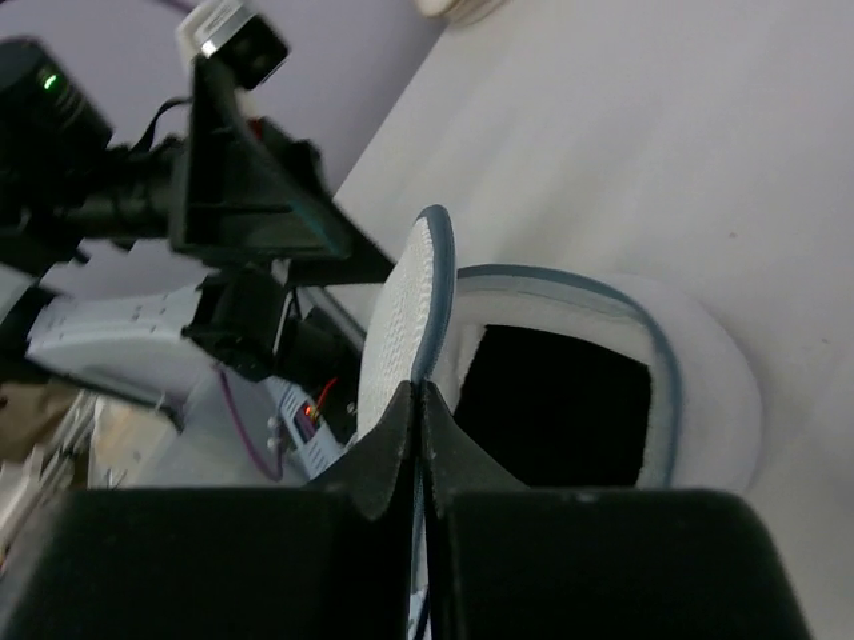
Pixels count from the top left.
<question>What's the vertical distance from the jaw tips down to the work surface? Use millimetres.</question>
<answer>Around 193 millimetres</answer>
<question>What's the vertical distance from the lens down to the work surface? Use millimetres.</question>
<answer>Around 291 millimetres</answer>
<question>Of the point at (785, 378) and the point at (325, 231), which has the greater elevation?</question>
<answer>The point at (325, 231)</answer>
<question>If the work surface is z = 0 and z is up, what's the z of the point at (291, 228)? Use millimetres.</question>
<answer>Around 199 millimetres</answer>
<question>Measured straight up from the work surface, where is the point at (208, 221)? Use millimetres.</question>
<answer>Around 227 millimetres</answer>
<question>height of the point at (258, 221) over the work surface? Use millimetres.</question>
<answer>Around 210 millimetres</answer>
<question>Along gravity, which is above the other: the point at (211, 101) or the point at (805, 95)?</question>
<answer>The point at (211, 101)</answer>
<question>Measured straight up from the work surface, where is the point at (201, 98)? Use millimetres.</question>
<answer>Around 255 millimetres</answer>
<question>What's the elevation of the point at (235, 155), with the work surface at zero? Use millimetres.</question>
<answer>Around 231 millimetres</answer>
